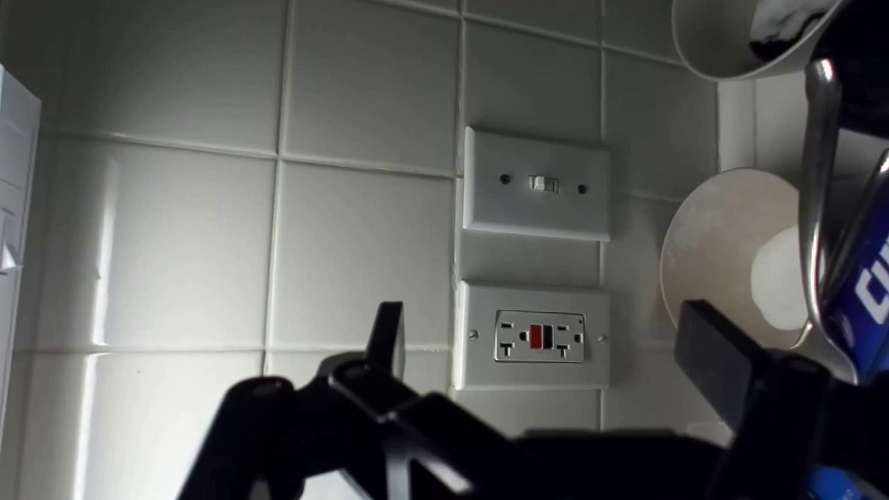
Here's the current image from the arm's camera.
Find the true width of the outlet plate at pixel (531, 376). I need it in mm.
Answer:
66mm
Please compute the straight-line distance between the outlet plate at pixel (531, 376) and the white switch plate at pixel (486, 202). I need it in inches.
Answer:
4.7in
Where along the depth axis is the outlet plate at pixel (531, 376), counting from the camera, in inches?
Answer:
13.3in
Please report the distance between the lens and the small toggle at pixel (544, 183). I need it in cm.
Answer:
35.2cm
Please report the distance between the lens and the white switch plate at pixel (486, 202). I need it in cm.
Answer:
33.6cm
